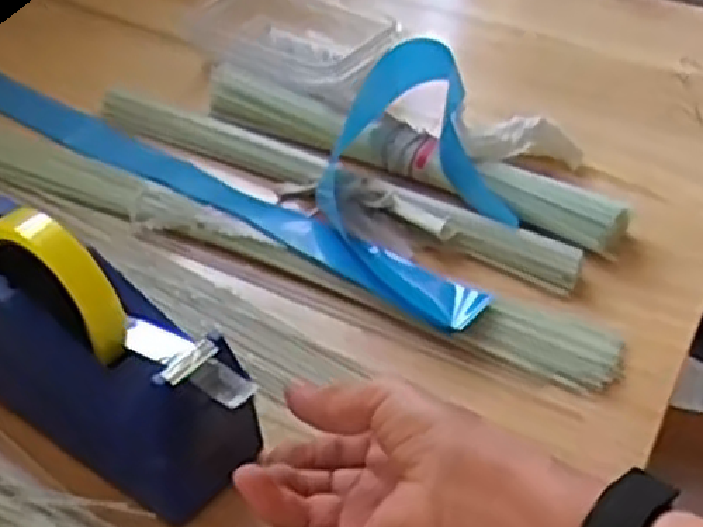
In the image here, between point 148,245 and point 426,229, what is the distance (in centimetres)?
19.5

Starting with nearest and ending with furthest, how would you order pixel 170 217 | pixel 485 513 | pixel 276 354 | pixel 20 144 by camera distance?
pixel 485 513, pixel 276 354, pixel 170 217, pixel 20 144

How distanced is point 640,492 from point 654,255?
339 mm

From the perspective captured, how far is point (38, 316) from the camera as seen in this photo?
1.717 feet

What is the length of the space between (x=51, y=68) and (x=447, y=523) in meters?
0.713

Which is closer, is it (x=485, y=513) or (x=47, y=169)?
(x=485, y=513)

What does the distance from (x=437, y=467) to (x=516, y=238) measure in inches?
11.37

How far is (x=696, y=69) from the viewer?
0.869m

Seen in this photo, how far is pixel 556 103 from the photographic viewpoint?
838 mm

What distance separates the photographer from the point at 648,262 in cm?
68.0

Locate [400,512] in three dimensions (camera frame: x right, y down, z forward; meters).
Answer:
(0.021, 0.107, 0.421)

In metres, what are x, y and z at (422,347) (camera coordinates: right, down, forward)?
(0.045, 0.053, 0.619)

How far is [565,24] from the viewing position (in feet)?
3.269

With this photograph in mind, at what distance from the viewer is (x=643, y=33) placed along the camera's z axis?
0.943 meters

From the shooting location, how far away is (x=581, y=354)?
1.959 ft

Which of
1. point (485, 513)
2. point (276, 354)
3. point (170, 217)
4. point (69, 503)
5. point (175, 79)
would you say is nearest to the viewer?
point (485, 513)

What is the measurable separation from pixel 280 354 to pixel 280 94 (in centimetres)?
27.2

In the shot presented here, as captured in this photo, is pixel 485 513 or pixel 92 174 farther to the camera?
pixel 92 174

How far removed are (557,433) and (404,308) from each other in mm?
125

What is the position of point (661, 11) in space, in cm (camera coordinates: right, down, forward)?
(30.2, -24.5, 94.9)

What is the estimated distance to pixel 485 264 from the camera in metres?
0.676

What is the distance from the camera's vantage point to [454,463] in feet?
1.348
